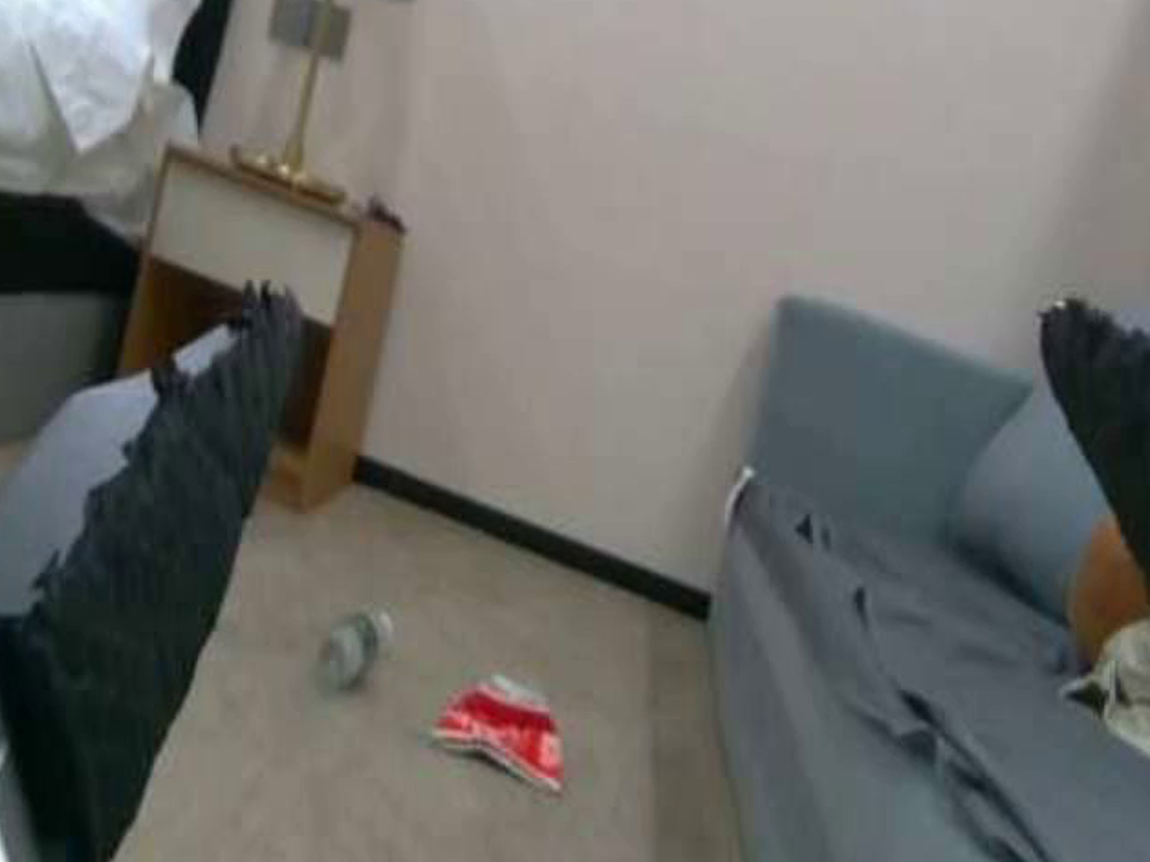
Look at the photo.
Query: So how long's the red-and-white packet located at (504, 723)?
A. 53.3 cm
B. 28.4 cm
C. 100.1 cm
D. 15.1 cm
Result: D
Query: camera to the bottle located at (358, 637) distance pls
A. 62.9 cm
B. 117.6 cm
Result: B
